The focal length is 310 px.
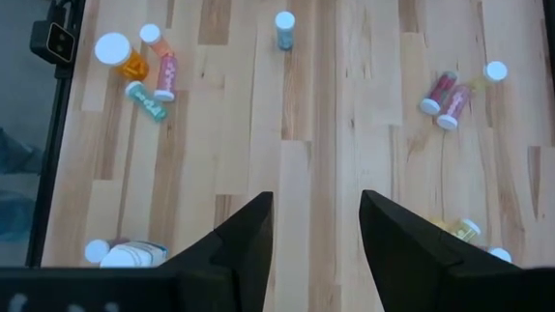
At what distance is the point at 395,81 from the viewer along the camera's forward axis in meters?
0.459

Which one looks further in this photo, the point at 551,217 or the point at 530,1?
the point at 530,1

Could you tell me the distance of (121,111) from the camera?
464mm

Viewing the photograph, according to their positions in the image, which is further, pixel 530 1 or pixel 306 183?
pixel 530 1

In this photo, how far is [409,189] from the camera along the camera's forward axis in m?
0.432

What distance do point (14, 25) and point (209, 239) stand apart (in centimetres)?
186.2

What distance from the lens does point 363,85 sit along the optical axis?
18.09 inches

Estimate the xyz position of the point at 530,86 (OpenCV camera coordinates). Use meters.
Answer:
(0.379, -0.104, 0.451)

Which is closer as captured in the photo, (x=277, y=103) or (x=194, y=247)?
(x=194, y=247)

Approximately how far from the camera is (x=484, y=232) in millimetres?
418

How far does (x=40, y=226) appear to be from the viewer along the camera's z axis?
1.441ft

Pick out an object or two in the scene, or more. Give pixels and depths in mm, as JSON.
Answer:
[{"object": "teal bottle", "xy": [284, 28], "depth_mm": 413}]

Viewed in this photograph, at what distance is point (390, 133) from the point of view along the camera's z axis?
1.463 ft

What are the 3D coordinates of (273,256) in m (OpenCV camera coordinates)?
(-0.005, 0.135, 0.423)

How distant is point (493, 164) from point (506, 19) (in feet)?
0.768

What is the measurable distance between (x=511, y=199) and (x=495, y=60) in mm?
210

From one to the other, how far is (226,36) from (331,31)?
0.161 metres

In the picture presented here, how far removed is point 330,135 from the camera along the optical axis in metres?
0.448
